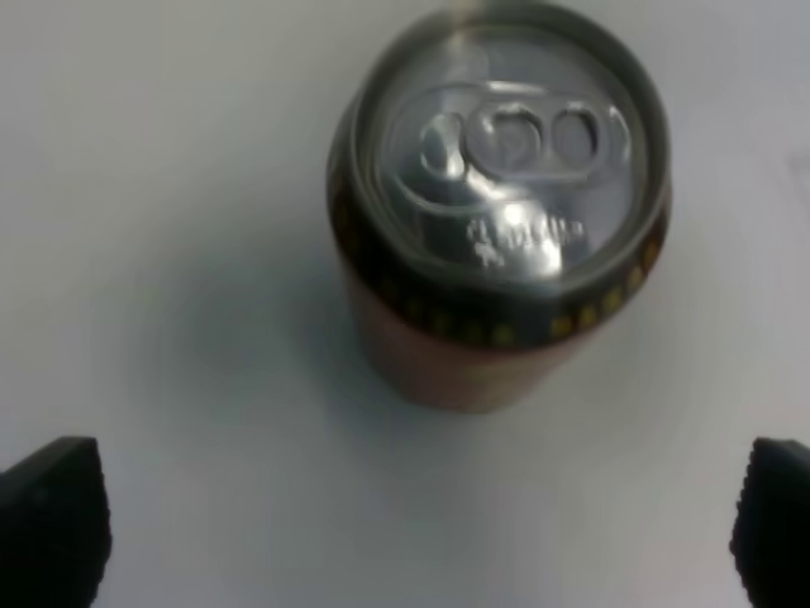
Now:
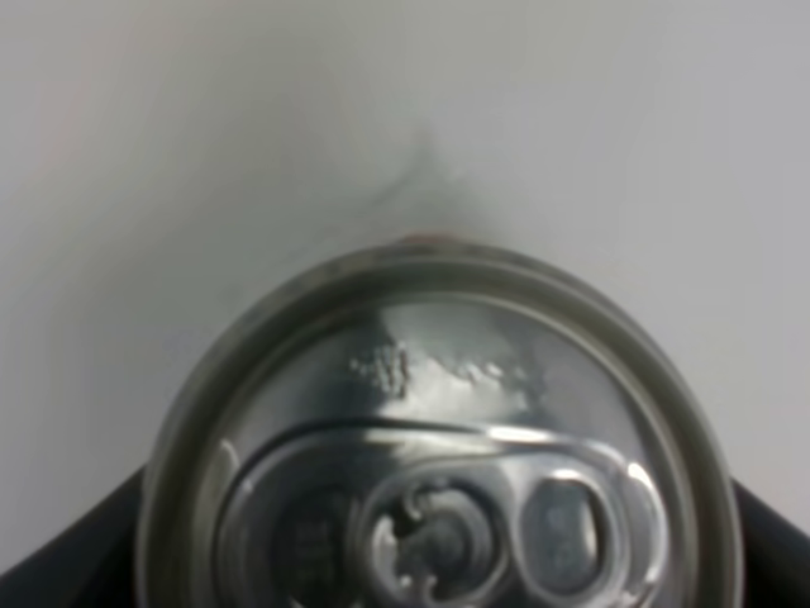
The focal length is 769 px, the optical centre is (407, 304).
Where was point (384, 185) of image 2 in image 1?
out of view
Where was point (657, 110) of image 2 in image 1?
out of view
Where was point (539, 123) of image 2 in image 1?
out of view
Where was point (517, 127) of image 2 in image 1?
out of view
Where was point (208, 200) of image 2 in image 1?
[759, 67]
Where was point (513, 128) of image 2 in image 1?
out of view
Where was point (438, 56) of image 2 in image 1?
out of view
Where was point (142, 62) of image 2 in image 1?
out of view
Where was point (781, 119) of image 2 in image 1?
out of view
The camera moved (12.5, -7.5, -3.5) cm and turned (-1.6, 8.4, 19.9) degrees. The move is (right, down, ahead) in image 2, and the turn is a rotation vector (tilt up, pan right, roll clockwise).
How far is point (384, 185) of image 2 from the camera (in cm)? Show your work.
In image 1: out of view, so can't triangulate
Depth by eye ≈ 31.6 cm
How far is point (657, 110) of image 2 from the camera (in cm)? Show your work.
In image 1: out of view, so can't triangulate
Depth by eye ≈ 33.1 cm
